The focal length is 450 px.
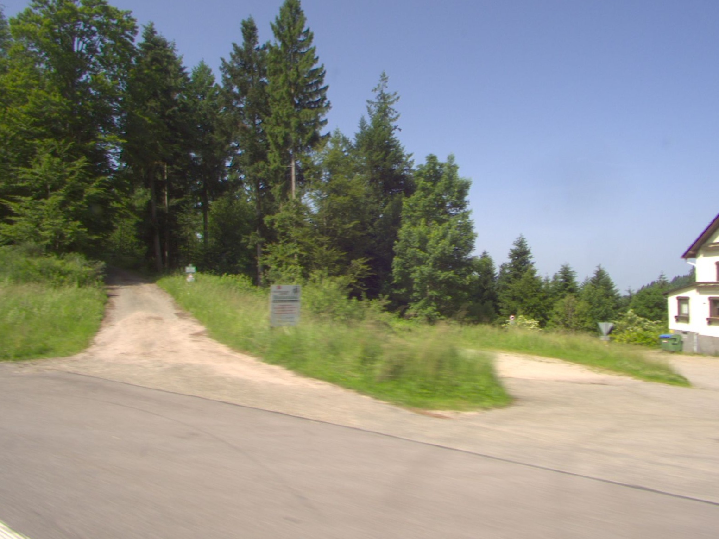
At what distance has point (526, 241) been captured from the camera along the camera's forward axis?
65.6 metres

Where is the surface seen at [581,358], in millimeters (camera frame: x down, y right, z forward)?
(4360, 11337, 22673)

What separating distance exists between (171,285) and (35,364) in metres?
19.2

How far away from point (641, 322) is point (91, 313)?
49.7 meters

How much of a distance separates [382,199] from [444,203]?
19463 millimetres

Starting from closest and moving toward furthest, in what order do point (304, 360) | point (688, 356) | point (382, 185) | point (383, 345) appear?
1. point (383, 345)
2. point (304, 360)
3. point (688, 356)
4. point (382, 185)

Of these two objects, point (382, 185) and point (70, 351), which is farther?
point (382, 185)

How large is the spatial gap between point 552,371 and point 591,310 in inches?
1654

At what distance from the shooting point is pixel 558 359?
76.8 ft

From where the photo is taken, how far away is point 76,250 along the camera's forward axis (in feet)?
102

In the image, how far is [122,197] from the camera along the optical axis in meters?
35.2

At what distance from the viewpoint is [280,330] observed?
11.4 meters

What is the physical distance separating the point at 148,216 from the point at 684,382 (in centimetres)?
4650

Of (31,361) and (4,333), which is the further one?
(4,333)

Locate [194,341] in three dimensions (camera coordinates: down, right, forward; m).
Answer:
(1.95, -4.67, 13.05)

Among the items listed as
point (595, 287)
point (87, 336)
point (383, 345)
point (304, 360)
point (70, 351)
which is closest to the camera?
point (383, 345)

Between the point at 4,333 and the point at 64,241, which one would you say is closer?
the point at 4,333

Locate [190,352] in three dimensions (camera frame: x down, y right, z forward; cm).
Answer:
(195, -410, 1121)

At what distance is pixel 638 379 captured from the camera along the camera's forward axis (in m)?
18.6

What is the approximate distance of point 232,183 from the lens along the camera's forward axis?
4478cm

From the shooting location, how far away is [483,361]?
27.5 feet

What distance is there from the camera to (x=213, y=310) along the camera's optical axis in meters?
16.9

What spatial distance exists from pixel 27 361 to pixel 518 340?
25.5 metres
